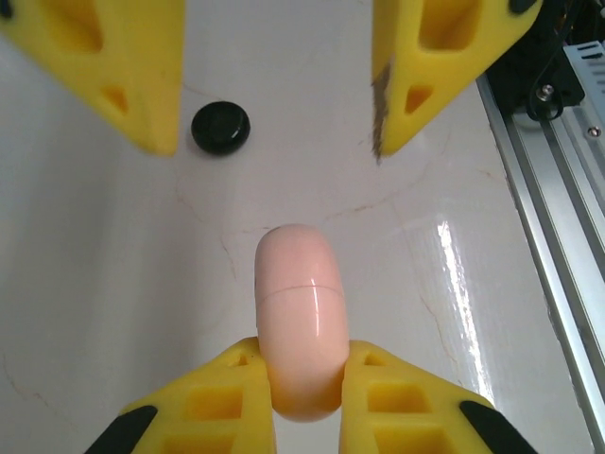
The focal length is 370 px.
Find the distance between the aluminium rail @ (558, 218) and the camera. Answer in a sentence.
From the viewpoint of this photo, the aluminium rail @ (558, 218) is 27.9 centimeters away.
depth of point (467, 52)
Tell me briefly.
The camera sees point (467, 52) at a depth of 7.1 centimeters.
Does point (408, 106) appear closer to the camera than point (74, 252) in this picture? (yes/no)
yes
Give the depth of the black round case @ (221, 126) relative to the camera. Answer in a sentence.
The range from the camera to the black round case @ (221, 126) is 30.5 centimeters.
Please tell me whether point (42, 191) or the pale pink charging case @ (298, 312) is farther from the camera. Answer in a sentence.
Of point (42, 191) and the pale pink charging case @ (298, 312), the one with the larger depth is point (42, 191).
